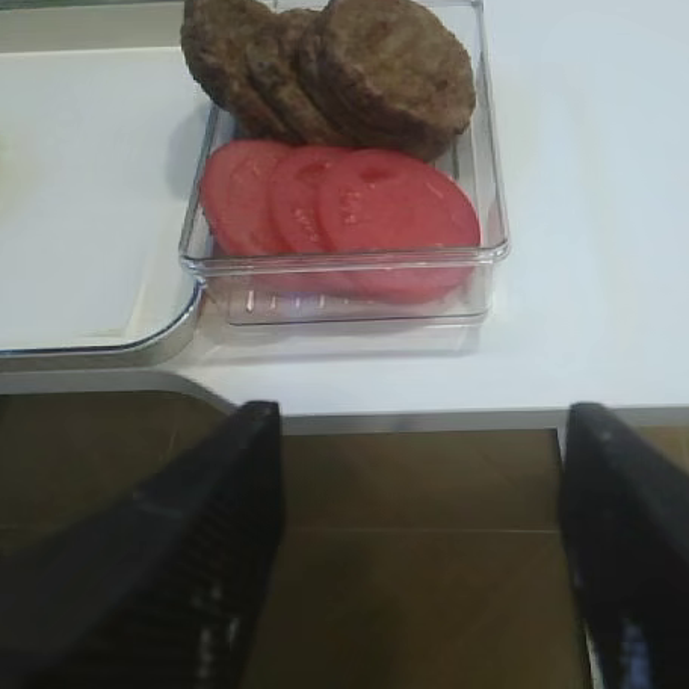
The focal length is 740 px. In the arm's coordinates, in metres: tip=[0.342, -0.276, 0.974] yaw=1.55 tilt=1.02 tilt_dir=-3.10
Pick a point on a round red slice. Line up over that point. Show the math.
Round red slice: pixel (233, 191)
Where the gripper would land: (467, 659)
Error right in the picture ≈ -0.093 m
Error up in the picture ≈ 0.176 m
Picture right, in the arm's axes = (cos(yaw), sin(yaw)) = (cos(1.55), sin(1.55)) = (0.021, 1.000)
Picture up, in the arm's axes = (-sin(yaw), cos(yaw)) = (-1.000, 0.021)
Move = error right · picture right + error up · picture up = -0.093 · (0.021, 1.000) + 0.176 · (-1.000, 0.021) = (-0.178, -0.089) m
New position = tip + move = (0.342, -0.276) + (-0.178, -0.089) = (0.164, -0.365) m
Distance to move = √((-0.178)² + (-0.089)²) = 0.199 m
Lined up already (within 0.02 m)? 0.199 ≥ 0.02, so no
